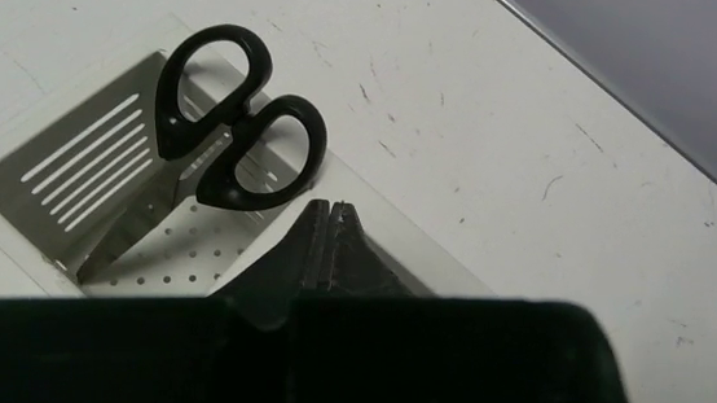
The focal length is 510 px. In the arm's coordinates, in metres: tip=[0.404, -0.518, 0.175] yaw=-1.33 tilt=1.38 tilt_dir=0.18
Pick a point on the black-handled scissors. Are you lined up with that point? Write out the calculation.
Black-handled scissors: pixel (185, 139)
Spot straight below the gripper: (259, 313)
Error right in the picture: about -0.046 m
Error up in the picture: about 0.034 m
Picture right, in the arm's axes = (cos(yaw), sin(yaw)) = (cos(-1.33), sin(-1.33)) = (0.238, -0.971)
Picture up, in the arm's axes = (-sin(yaw), cos(yaw)) = (0.971, 0.238)
Move = error right * picture right + error up * picture up = -0.046 * (0.238, -0.971) + 0.034 * (0.971, 0.238) = (0.022, 0.053) m
New position = tip + move = (0.404, -0.518) + (0.022, 0.053) = (0.426, -0.465) m
Distance to move = sqrt(0.022^2 + 0.053^2) = 0.057 m
Lined up (within 0.02 m)? 0.057 >= 0.02, so no
